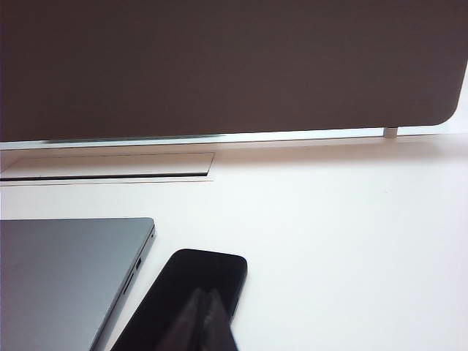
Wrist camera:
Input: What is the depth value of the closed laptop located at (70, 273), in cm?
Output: Around 31.8 cm.
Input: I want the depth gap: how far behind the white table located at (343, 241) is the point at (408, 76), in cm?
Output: Depth difference is 18.8 cm.
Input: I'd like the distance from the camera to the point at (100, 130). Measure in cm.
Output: I'd estimate 64.5 cm.
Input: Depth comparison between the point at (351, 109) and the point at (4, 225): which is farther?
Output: The point at (351, 109) is further.
